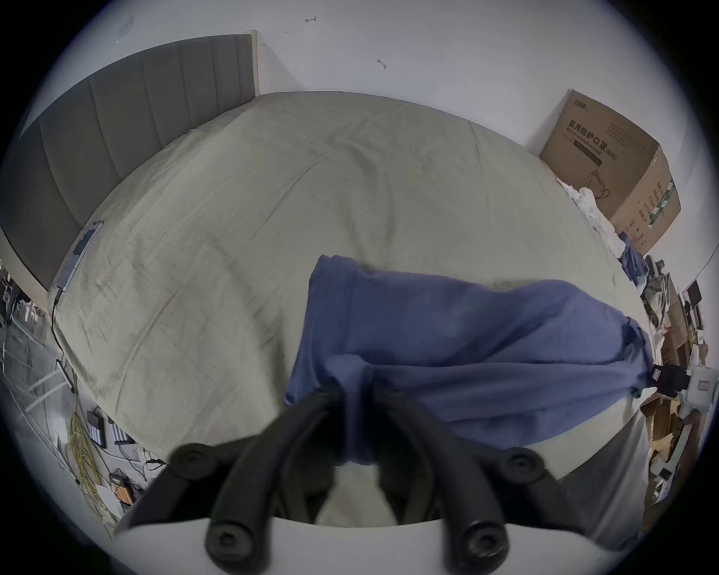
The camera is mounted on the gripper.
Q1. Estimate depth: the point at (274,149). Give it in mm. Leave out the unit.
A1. 285

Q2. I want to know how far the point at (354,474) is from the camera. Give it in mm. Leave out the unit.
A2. 103

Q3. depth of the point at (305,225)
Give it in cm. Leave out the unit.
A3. 19.6

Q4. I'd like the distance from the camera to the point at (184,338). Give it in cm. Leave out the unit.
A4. 12.5

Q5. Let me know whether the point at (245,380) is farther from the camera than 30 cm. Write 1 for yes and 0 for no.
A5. 0

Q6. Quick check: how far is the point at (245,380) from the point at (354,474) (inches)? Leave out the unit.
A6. 3.7

